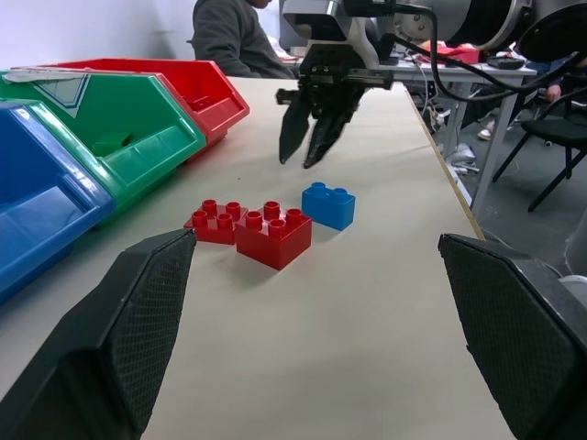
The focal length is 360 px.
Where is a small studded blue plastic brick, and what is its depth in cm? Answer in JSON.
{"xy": [328, 206], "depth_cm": 24.1}
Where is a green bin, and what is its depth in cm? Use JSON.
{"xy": [145, 144], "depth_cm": 25.5}
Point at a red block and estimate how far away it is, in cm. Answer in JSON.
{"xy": [213, 222], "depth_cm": 23.2}
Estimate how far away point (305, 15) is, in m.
0.25
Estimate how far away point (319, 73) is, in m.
0.29
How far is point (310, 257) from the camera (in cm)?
21.3
